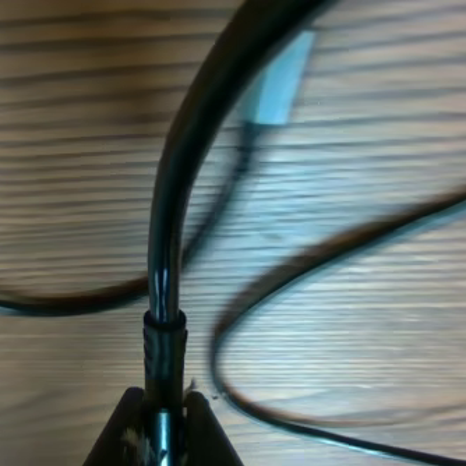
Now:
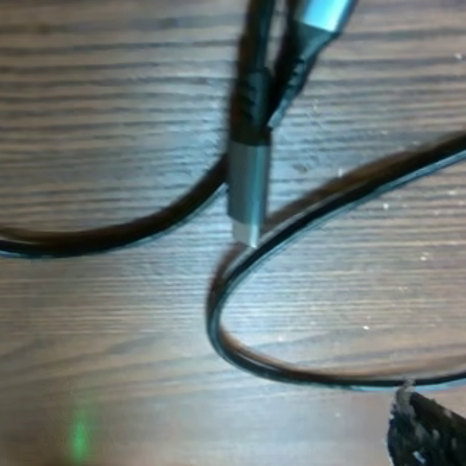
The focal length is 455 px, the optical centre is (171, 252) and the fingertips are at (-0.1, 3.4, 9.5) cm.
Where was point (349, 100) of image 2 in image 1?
[312, 177]
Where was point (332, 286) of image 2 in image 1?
[324, 345]
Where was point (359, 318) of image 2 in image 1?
[357, 377]
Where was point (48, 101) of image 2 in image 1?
[43, 183]
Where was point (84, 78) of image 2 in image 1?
[75, 164]
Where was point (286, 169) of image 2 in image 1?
[260, 238]
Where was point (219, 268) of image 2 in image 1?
[212, 327]
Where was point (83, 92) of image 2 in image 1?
[74, 175]
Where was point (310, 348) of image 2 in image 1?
[312, 405]
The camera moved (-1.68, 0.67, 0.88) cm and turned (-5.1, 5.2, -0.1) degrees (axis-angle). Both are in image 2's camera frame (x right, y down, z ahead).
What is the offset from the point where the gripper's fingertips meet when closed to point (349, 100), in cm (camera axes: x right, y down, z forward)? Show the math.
In image 1: (312, 177)
Lens distortion: small
Corrected for the turn = (312, 177) rotated by (5.1, -5.2, 0.1) degrees = (270, 137)
Disparity in x = 270 - 349 = -79 px
Pixels from centre = 270 - 171 = 99 px
Depth = (focal length × move right - pixels from centre × move ahead) / disparity = (455 × (-1.68) - 99 × 0.88) / (-79) = (-764.4 - 87.12) / (-79) = -851.52 / (-79) = 10.8 cm
Right of the camera = (x - centre x) × depth / focal length = (349 - 171) × 10.8 / 455 = 4.2 cm
Down from the camera = (y - centre y) × depth / focal length = (100 - 252) × 10.8 / 455 = -3.6 cm
Offset = (right, down, depth) - fingertips = (4.2, -3.6, 10.8) - (-0.1, 3.4, 9.5) = (4.3, -7.0, 1.3) cm
Would closing now pinch that exact spot? no
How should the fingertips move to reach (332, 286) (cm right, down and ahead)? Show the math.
In image 1: (324, 345)
Lens distortion: small
Corrected for the turn = (324, 345) rotated by (5.1, -5.2, 0.1) degrees = (277, 302)
Disparity in x = 277 - 332 = -55 px
Pixels from centre = 277 - 171 = 106 px
Depth = (focal length × move right - pixels from centre × move ahead) / disparity = (455 × (-1.68) - 106 × 0.88) / (-55) = (-764.4 - 93.28) / (-55) = -857.68 / (-55) = 15.6 cm
Right of the camera = (x - centre x) × depth / focal length = (332 - 171) × 15.6 / 455 = 5.5 cm
Down from the camera = (y - centre y) × depth / focal length = (286 - 252) × 15.6 / 455 = 1.2 cm
Offset = (right, down, depth) - fingertips = (5.5, 1.2, 15.6) - (-0.1, 3.4, 9.5) = (5.6, -2.2, 6.1) cm
Would closing now pinch that exact spot? no
